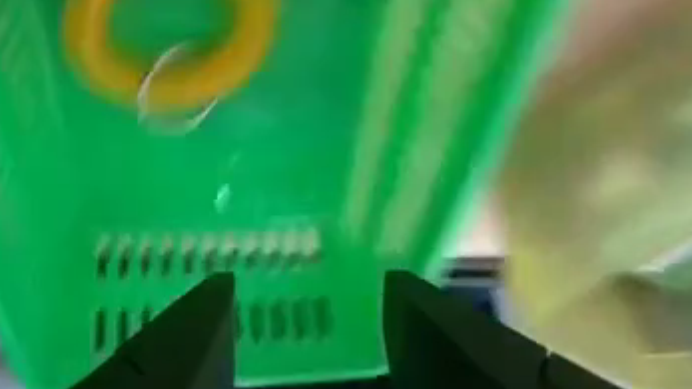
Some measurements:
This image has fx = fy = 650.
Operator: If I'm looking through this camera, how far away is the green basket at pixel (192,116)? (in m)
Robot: 0.181
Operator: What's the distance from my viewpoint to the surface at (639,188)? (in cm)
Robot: 17.5
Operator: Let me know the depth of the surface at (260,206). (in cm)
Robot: 21.5
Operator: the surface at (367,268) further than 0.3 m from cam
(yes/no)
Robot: no
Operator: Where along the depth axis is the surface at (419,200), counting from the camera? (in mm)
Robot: 165
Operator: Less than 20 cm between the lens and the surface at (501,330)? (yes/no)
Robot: yes
